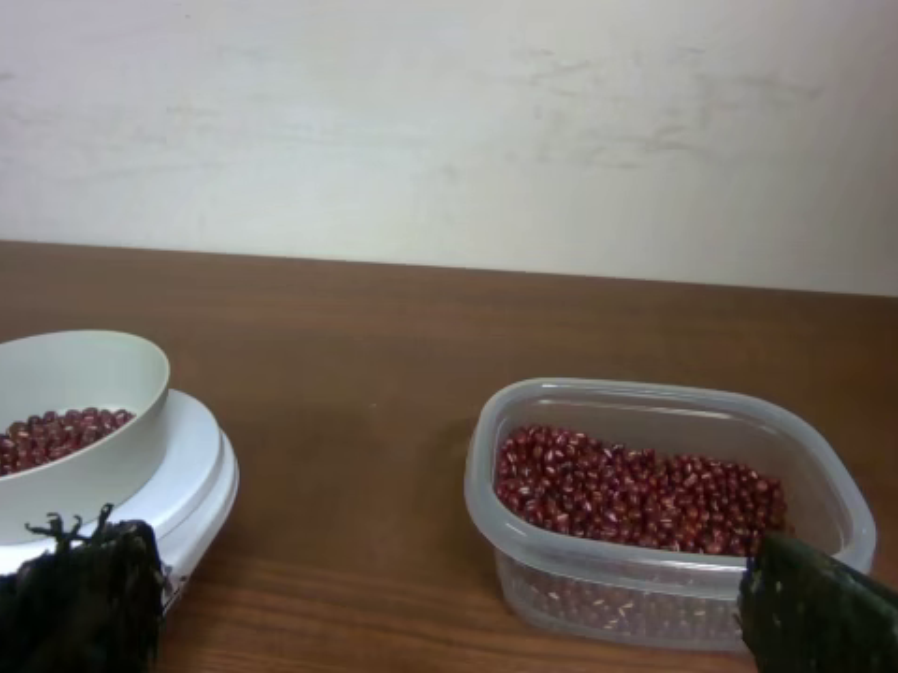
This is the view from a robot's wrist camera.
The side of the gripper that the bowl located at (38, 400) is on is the left.
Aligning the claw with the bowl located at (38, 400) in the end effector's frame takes 0.229 m to the left and 0.095 m down.
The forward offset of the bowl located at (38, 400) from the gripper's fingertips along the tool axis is 0.207 m.
